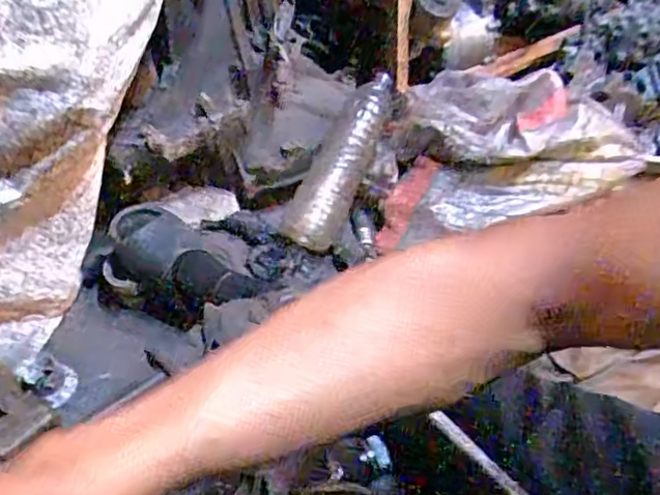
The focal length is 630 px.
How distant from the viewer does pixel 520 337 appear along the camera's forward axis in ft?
0.928

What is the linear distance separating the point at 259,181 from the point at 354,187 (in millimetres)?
157

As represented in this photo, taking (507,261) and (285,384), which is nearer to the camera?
(285,384)

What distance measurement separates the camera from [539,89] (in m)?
0.917

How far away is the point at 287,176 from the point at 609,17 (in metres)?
0.674

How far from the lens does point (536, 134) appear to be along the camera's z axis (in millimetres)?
917

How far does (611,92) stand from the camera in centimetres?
105.9

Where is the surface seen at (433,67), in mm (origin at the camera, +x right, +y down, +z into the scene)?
(183, -323, 1118)

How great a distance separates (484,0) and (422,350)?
0.947m

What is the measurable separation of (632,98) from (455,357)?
956 millimetres

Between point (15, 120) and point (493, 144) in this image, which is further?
point (493, 144)

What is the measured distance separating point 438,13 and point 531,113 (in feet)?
0.756

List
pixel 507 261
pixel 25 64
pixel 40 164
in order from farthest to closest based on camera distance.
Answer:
1. pixel 40 164
2. pixel 25 64
3. pixel 507 261

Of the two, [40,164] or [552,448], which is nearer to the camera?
[552,448]

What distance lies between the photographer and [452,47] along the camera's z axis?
108.4 centimetres

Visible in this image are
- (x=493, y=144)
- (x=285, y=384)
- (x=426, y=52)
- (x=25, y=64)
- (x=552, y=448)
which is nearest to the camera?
(x=285, y=384)

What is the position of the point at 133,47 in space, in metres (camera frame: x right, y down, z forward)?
(-0.242, -0.247, 0.746)

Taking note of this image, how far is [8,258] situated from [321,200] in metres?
0.444

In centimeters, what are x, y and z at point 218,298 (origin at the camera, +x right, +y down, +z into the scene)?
(-17.3, 7.7, 95.5)

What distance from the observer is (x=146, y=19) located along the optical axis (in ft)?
2.550

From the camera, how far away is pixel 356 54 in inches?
41.72

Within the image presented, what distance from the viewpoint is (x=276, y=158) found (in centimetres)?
99.6

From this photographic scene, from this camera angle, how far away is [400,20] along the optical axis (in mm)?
1003
